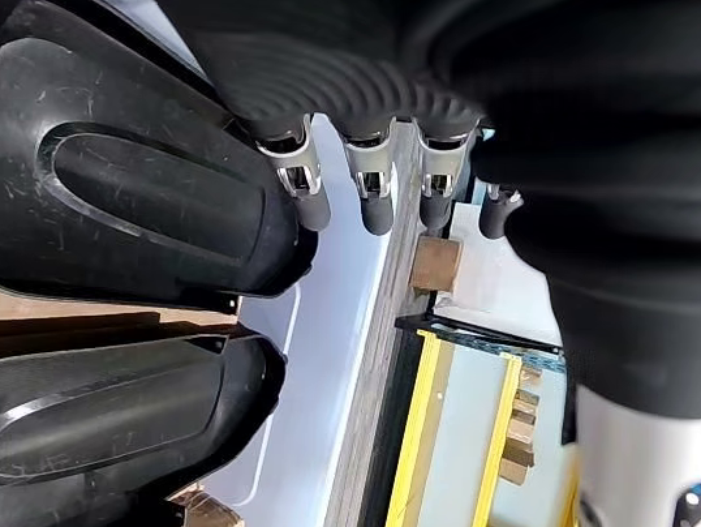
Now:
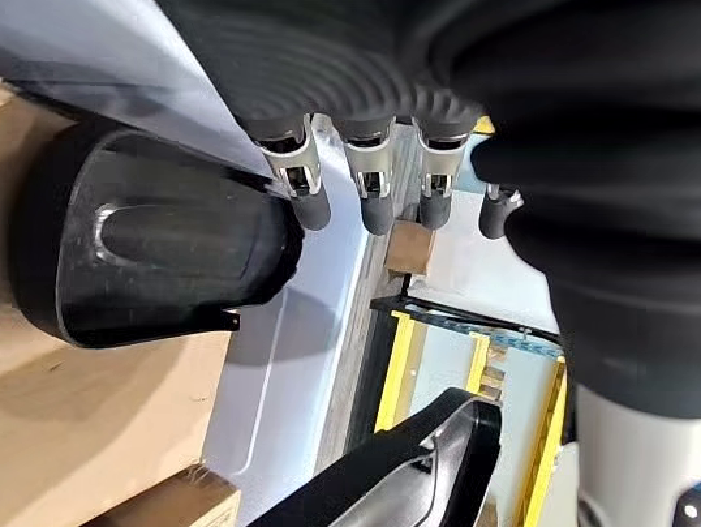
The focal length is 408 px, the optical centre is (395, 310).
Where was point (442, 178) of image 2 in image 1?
on the gripper
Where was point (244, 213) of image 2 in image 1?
[247, 185]
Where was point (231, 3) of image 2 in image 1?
on the gripper
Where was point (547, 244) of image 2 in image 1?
on the gripper
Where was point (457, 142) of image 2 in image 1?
on the gripper
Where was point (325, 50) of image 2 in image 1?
on the gripper
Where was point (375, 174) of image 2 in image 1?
on the gripper
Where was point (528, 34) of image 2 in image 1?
on the gripper
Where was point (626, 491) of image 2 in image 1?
on the gripper
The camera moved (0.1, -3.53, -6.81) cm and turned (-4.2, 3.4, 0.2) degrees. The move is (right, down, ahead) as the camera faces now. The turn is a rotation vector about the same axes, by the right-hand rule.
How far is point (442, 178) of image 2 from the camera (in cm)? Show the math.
In image 1: it moves with the camera, so can't triangulate
Depth by eye ≈ 15.9 cm
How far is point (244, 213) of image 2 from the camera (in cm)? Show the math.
In image 1: (247, 185)
Lens distortion: small
With the camera's turn undone = (247, 185) rotated by (4.2, -3.4, -0.2) degrees = (214, 149)
Disparity in y = 149 - 213 = -64 px
Pixels from centre = 149 - 310 = -161 px
Depth = (focal length * move down - pixels from centre * move ahead) / disparity = (408 * (-3.53) - (-161) * (-6.81)) / (-64) = (-1440.24 - 1096.41) / (-64) = -2536.65 / (-64) = 39.6 cm
